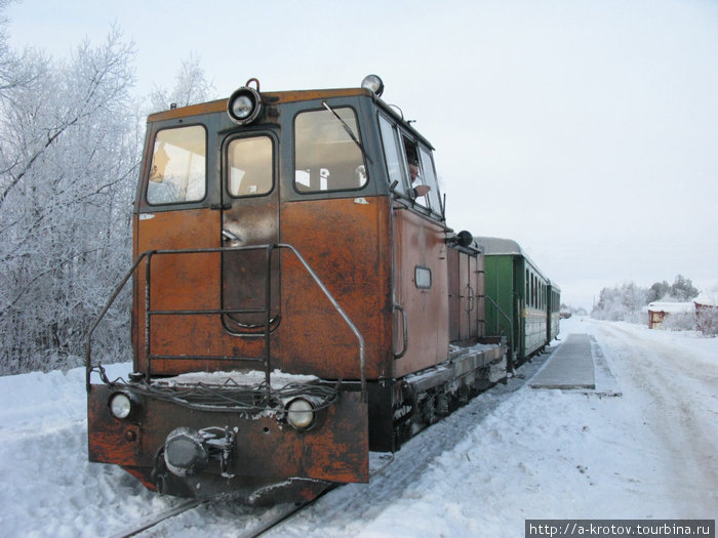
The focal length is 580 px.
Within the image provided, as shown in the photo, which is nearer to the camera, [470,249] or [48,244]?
[470,249]

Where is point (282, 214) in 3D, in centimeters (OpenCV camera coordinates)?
(-59, -42, 445)

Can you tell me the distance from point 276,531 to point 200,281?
6.42 feet

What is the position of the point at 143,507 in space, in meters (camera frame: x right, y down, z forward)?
(-1.59, 1.76, 4.26)

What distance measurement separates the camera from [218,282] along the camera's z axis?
179 inches

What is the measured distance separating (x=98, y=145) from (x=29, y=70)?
2.02 metres

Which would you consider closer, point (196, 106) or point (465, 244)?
point (196, 106)

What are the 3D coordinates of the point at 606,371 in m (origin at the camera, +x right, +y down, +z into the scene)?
(5.50, 2.28, 12.84)

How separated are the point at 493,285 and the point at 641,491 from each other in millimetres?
7893

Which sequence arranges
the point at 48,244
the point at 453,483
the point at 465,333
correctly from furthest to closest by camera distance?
the point at 48,244, the point at 465,333, the point at 453,483

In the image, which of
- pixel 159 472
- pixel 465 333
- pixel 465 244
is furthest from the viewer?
pixel 465 333

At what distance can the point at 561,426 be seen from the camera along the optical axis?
701 cm

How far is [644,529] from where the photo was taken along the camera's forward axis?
387 cm

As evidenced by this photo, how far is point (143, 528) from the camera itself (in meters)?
3.73

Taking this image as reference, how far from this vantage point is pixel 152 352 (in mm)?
4785

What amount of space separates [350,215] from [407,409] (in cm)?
173

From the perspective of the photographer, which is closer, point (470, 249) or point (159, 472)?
point (159, 472)

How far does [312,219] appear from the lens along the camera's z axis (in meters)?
4.39

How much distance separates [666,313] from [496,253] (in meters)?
49.8

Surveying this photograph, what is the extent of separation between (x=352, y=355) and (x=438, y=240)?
2.07 meters

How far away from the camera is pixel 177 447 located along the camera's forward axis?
3.68 metres

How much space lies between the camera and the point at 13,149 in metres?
11.6

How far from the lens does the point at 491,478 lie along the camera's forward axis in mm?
4910
